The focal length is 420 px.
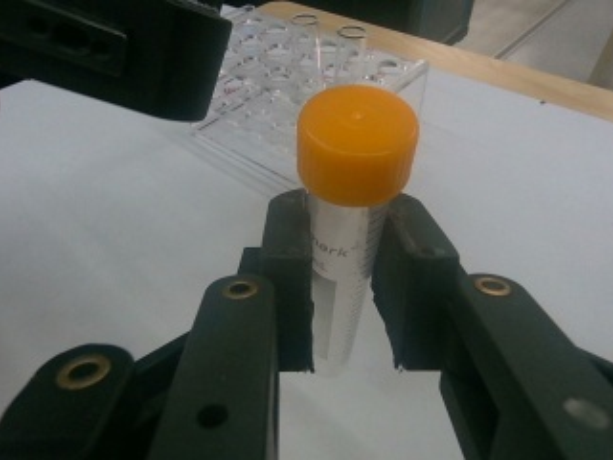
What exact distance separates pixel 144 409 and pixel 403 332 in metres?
0.047

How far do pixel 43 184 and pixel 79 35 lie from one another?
0.827 feet

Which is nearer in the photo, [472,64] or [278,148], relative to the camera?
[278,148]

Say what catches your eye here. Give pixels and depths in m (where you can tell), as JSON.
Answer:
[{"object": "orange cap", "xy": [357, 144], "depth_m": 0.058}, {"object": "clear plastic well rack", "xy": [290, 87]}]

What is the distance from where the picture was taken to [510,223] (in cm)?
25.7

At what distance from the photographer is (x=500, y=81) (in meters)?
0.419

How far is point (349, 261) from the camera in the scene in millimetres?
83

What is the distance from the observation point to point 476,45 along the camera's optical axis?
6.568ft

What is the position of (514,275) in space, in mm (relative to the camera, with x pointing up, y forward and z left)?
(-25, 229, -116)

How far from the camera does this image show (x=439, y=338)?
8.0cm

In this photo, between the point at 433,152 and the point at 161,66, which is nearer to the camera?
the point at 161,66

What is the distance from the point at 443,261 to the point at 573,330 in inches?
6.96

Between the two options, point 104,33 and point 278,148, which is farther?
point 278,148

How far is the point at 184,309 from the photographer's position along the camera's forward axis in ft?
0.724

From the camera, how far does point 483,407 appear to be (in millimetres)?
67

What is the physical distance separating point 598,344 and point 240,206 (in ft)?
0.696

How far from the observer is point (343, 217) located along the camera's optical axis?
0.238 feet

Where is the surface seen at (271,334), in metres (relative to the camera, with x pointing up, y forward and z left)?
(-0.015, 0.062, 0.005)
